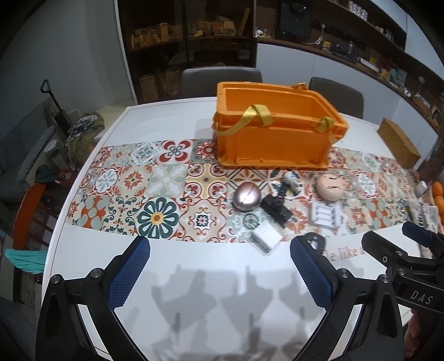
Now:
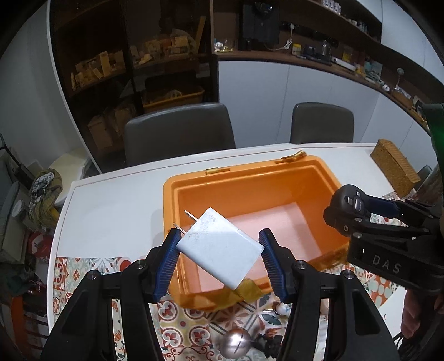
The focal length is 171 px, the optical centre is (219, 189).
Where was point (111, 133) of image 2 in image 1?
[159, 89]
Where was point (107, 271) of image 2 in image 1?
[152, 149]
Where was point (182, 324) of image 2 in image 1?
[205, 179]
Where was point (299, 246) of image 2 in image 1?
hidden
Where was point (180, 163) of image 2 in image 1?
hidden
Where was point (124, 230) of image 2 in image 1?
[173, 127]
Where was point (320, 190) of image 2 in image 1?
[317, 110]
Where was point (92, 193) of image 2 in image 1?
[147, 111]
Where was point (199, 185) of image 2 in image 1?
[239, 88]
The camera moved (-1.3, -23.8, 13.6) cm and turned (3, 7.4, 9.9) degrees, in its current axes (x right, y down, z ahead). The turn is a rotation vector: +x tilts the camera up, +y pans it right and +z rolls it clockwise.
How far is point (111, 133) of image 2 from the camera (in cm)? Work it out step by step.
Same point in image 1: (159, 89)
Lens distortion: too large to triangulate
Estimated depth ~ 91.4 cm
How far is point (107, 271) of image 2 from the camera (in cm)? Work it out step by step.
Same point in image 1: (152, 149)
Lens distortion: too large to triangulate
Estimated depth ~ 29.0 cm
